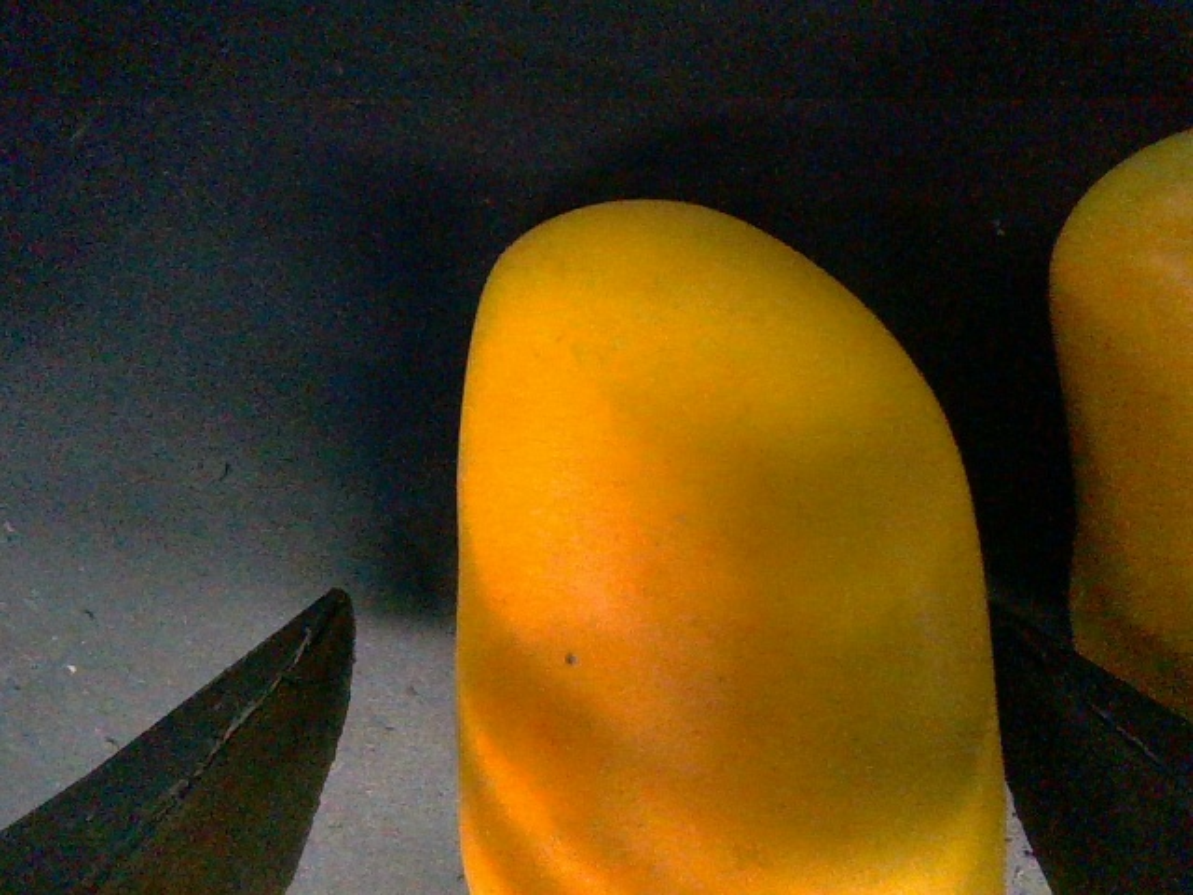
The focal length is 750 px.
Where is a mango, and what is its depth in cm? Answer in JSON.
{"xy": [720, 467], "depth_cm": 6.9}
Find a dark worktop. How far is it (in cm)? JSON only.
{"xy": [189, 371], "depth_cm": 11.1}
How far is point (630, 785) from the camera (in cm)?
6.8
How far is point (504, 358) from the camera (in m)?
0.078
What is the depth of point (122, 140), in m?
0.107
